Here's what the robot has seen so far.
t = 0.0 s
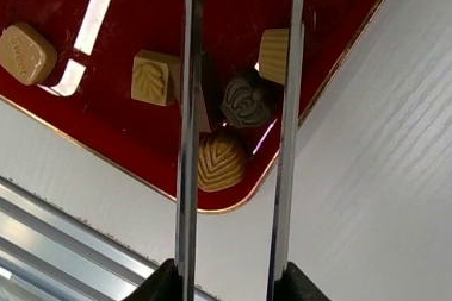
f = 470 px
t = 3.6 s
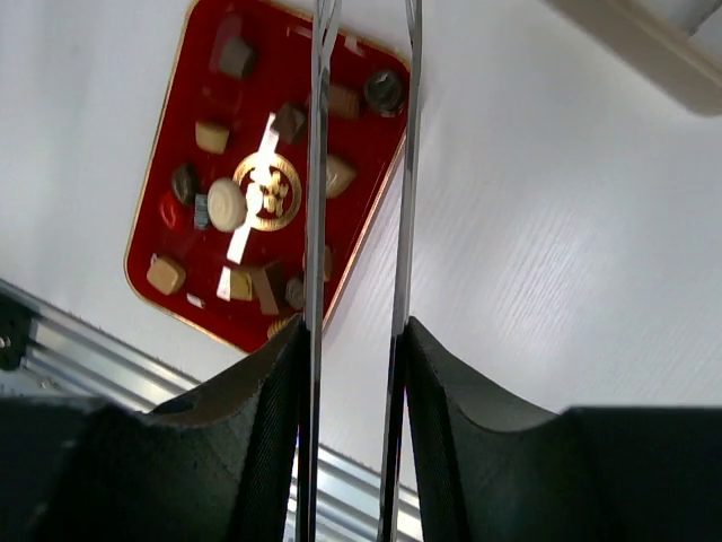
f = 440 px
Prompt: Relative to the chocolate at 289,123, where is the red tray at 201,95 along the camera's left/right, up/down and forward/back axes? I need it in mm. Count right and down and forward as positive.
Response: [-67, -28, 21]

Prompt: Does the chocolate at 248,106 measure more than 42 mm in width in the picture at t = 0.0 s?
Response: No.

